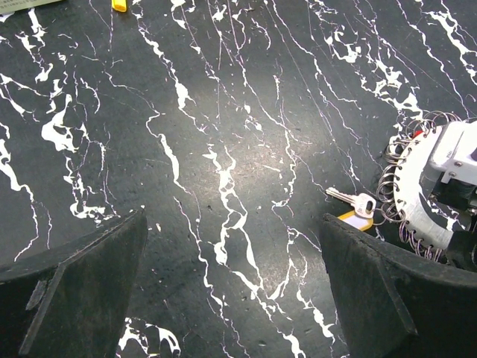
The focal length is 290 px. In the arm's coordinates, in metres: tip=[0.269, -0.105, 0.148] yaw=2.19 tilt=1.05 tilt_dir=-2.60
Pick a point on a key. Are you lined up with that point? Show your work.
Key: at (353, 202)
Going straight down, the gripper lands at: (214, 225)
Gap right in the picture ≈ 0.139 m
Gap up in the picture ≈ 0.023 m
Picture right, in the arm's axes = (cos(yaw), sin(yaw)) = (cos(2.19), sin(2.19)) = (-0.580, 0.814)
Picture up, in the arm's axes = (-sin(yaw), cos(yaw)) = (-0.814, -0.580)
Move = gap right · picture right + gap up · picture up = 0.139 · (-0.580, 0.814) + 0.023 · (-0.814, -0.580) = (-0.099, 0.100) m
New position = tip + move = (0.269, -0.105) + (-0.099, 0.100) = (0.170, -0.005) m
Length of the move = √((-0.099)² + 0.100²) = 0.141 m
Lined up (within 0.02 m)? 0.141 ≥ 0.02, so no
